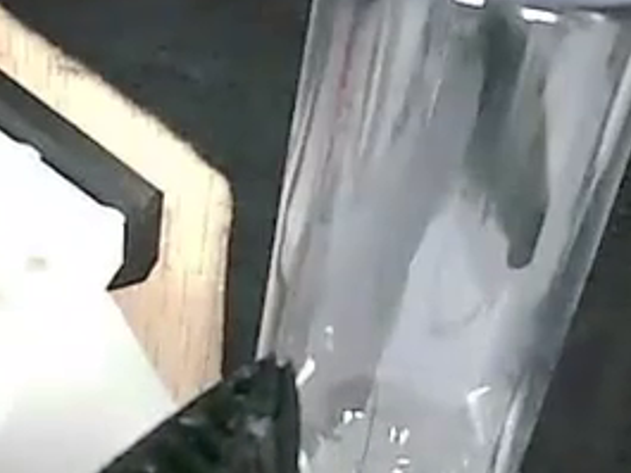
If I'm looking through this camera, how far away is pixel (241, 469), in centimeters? Around 11.4 cm.
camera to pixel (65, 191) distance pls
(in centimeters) Around 16.9 cm.
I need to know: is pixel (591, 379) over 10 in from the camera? No.
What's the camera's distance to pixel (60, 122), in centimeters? Around 17.0 cm.
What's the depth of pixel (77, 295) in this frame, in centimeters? Around 17.3 cm.
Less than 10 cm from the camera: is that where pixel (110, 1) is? No.
